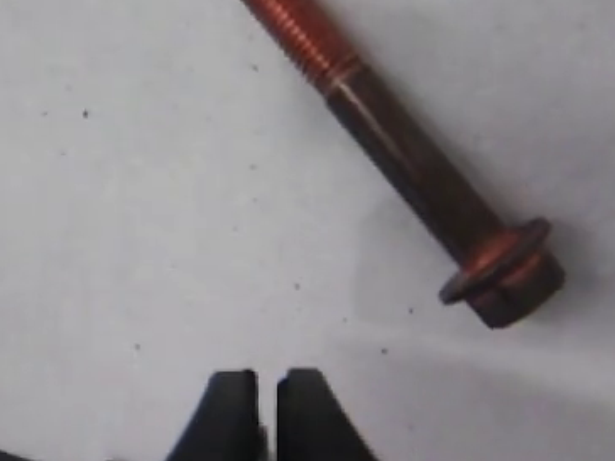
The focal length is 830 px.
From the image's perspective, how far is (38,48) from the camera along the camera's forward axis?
15.3 cm

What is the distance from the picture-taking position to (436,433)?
15.5 cm

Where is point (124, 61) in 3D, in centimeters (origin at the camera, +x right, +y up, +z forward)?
(-3.4, 3.1, 14.9)

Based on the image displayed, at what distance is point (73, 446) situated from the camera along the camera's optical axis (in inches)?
7.22

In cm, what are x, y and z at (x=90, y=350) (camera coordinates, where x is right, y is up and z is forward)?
(-4.6, -2.5, 17.5)

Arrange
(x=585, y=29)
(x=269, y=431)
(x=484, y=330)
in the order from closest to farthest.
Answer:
(x=269, y=431) < (x=585, y=29) < (x=484, y=330)

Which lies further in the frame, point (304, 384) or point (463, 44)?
point (463, 44)

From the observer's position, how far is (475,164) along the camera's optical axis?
0.136 m

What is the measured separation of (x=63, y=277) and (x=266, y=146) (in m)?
0.055

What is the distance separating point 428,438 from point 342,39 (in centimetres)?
7.4

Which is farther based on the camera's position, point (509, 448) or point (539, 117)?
point (509, 448)

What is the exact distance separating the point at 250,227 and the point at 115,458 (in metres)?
0.065

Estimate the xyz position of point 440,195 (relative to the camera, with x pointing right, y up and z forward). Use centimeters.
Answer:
(2.1, 0.6, 13.2)

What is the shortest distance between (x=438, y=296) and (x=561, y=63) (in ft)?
0.145

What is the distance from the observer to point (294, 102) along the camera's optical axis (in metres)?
0.142

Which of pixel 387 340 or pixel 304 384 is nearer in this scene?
pixel 304 384

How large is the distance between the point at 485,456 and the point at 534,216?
0.046 metres

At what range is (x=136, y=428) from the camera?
17.7 centimetres

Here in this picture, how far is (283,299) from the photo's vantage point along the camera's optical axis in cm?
15.6

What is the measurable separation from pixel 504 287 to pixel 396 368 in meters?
0.031

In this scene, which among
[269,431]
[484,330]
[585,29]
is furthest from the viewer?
[484,330]

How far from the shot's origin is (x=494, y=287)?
0.131 meters

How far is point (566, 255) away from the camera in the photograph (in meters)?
0.137
